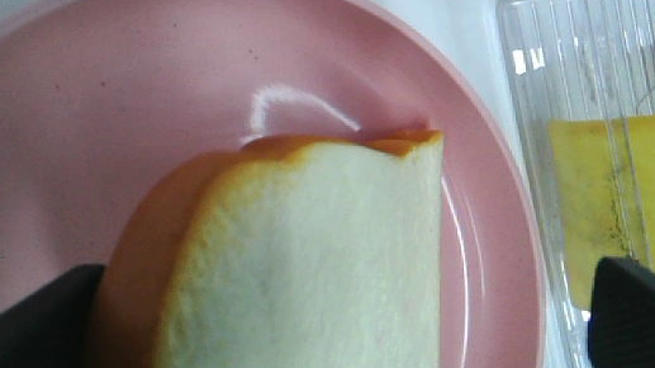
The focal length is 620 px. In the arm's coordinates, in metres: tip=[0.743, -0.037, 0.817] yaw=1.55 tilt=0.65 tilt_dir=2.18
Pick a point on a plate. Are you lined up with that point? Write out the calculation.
Plate: at (139, 70)
Where the gripper would land, going straight down: (219, 248)
Error right in the picture ≈ -0.024 m
Error up in the picture ≈ 0.050 m
Picture right, in the arm's axes = (cos(yaw), sin(yaw)) = (cos(1.55), sin(1.55)) = (0.021, 1.000)
Picture up, in the arm's axes = (-sin(yaw), cos(yaw)) = (-1.000, 0.021)
Move = error right × picture right + error up × picture up = -0.024 × (0.021, 1.000) + 0.050 × (-1.000, 0.021) = (-0.051, -0.023) m
Goal = tip + move = (0.743, -0.037) + (-0.051, -0.023) = (0.692, -0.060) m
Distance to move = √((-0.051)² + (-0.023)²) = 0.056 m
Lined up (within 0.02 m)? 0.056 ≥ 0.02, so no
